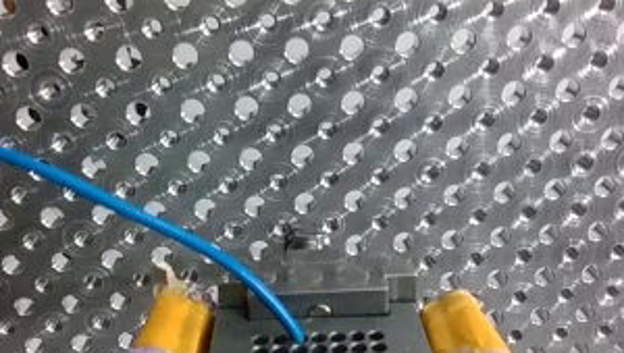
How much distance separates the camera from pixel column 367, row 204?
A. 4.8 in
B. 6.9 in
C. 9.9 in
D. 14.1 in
C
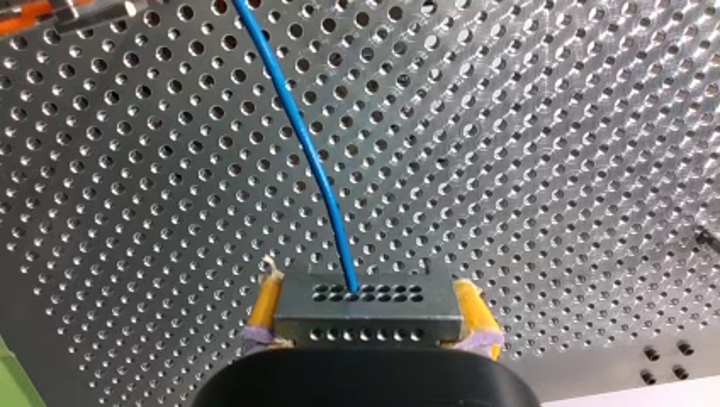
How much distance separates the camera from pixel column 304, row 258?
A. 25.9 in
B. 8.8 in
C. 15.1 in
C
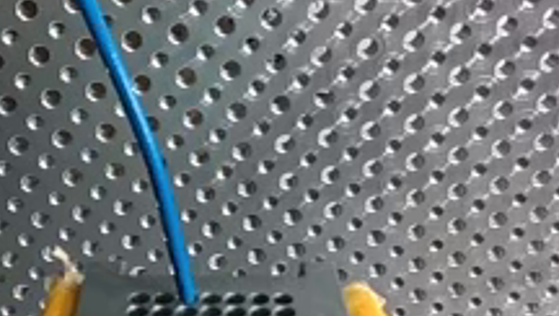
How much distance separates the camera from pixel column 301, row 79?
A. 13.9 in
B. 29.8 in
A
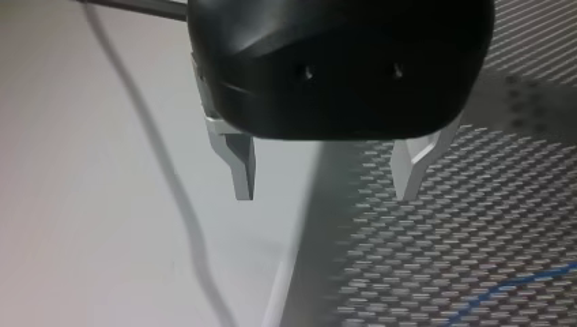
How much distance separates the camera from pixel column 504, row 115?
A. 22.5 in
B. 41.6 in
A
